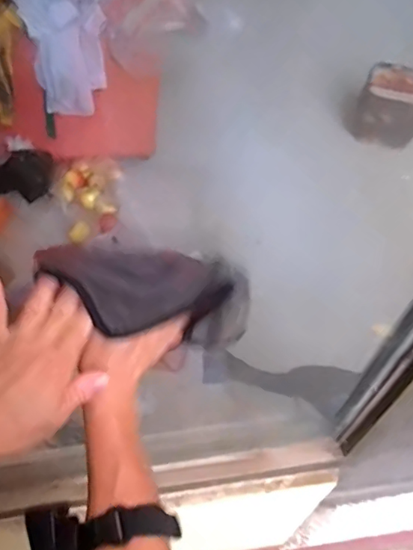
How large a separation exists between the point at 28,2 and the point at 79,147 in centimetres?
50.3

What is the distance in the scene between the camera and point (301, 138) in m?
2.275

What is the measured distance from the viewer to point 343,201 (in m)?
2.257

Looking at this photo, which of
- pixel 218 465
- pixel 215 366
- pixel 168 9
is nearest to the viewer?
pixel 218 465

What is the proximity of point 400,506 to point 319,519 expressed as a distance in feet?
0.761

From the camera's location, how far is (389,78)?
211.8 cm

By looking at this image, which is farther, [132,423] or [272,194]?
[272,194]

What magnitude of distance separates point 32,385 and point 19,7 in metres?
1.555

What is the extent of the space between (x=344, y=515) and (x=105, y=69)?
1553 mm

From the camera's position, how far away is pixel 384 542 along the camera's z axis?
142.9 cm

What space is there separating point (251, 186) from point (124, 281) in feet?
6.314

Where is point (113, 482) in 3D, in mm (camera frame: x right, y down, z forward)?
(-75, 164, 401)

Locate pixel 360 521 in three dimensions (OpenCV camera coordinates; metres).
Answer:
(0.403, 0.661, 1.428)

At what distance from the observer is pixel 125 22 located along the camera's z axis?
5.469 ft

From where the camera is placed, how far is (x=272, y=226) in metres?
2.275

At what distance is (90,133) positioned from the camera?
6.223ft

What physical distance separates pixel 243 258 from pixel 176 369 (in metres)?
0.830

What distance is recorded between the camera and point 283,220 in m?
2.264

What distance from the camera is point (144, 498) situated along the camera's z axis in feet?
1.338

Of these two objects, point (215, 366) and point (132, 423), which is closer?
point (132, 423)

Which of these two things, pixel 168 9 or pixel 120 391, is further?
pixel 168 9

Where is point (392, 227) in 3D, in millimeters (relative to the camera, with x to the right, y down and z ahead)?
(746, -190, 2250)

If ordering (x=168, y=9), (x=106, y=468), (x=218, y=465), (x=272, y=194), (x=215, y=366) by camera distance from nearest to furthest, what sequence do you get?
(x=106, y=468) → (x=218, y=465) → (x=215, y=366) → (x=168, y=9) → (x=272, y=194)
